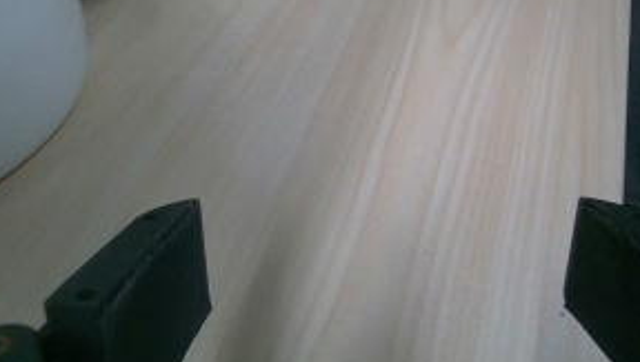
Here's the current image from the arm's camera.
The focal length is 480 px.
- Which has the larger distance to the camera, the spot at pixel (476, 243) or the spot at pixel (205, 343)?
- the spot at pixel (476, 243)
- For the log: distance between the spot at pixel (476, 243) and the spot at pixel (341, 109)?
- 6cm
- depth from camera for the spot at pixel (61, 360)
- 6cm
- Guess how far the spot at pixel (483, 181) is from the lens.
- 16cm
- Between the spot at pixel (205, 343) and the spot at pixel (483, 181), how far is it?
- 10cm
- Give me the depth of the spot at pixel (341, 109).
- 17cm
